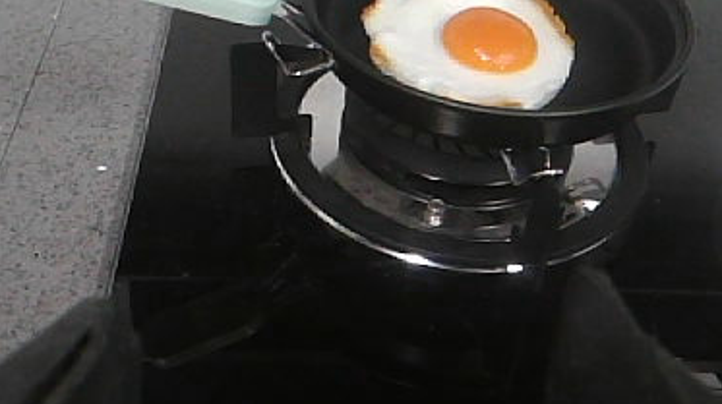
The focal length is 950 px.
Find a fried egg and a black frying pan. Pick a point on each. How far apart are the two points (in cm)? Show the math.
Fried egg: pixel (457, 33), depth ≈ 39.5 cm
Black frying pan: pixel (630, 24), depth ≈ 42.5 cm
Offset in the image plane ≈ 8.0 cm
Depth offset = 42.5 - 39.5 = 3.0 cm
Total distance = √(offset in the image plane² + depth offset²) = √(8.0² + 3.0²) = 8.5 cm
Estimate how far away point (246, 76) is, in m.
0.41
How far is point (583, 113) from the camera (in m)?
0.34
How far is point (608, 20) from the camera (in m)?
0.43
